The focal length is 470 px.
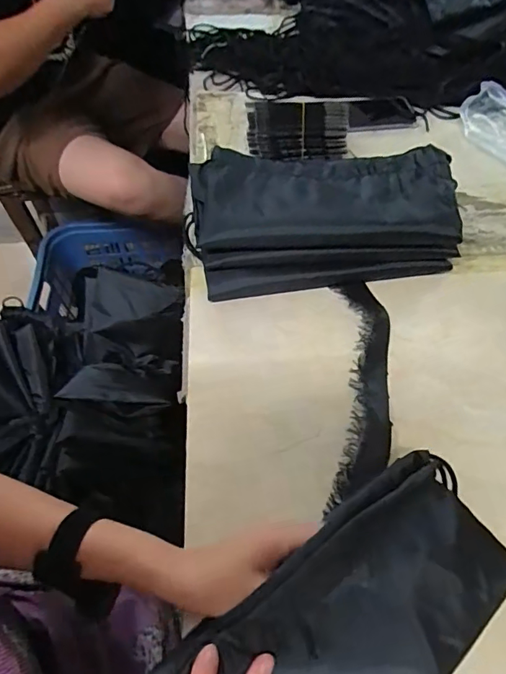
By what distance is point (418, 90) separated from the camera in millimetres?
761

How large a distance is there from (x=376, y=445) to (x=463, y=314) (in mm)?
203

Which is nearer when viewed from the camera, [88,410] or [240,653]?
[240,653]

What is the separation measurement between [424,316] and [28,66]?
777 millimetres

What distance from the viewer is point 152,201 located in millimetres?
872

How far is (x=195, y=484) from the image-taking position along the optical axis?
415 millimetres

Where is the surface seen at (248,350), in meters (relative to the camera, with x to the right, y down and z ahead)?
(-0.004, 0.014, 0.490)

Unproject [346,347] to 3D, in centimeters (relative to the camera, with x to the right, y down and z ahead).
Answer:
(9.5, 1.0, 48.4)

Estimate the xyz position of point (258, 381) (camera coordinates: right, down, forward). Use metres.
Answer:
(0.006, 0.044, 0.470)

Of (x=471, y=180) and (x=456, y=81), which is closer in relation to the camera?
(x=471, y=180)

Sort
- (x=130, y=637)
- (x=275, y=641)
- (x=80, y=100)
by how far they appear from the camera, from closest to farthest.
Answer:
(x=275, y=641)
(x=130, y=637)
(x=80, y=100)

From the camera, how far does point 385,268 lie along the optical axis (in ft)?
1.764

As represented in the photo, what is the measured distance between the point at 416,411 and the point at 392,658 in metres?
0.213

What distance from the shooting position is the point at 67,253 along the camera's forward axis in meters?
1.306

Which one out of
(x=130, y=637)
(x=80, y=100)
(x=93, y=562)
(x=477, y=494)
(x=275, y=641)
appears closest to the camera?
(x=275, y=641)

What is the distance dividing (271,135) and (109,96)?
27.50 inches

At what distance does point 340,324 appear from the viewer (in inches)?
19.60

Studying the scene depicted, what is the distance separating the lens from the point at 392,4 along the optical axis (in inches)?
30.02

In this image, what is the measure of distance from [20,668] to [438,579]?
0.949ft

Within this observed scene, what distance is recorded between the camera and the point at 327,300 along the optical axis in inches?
20.49

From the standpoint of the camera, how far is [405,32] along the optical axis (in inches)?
30.42

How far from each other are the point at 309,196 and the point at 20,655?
1.590 ft

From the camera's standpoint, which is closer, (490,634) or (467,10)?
(490,634)
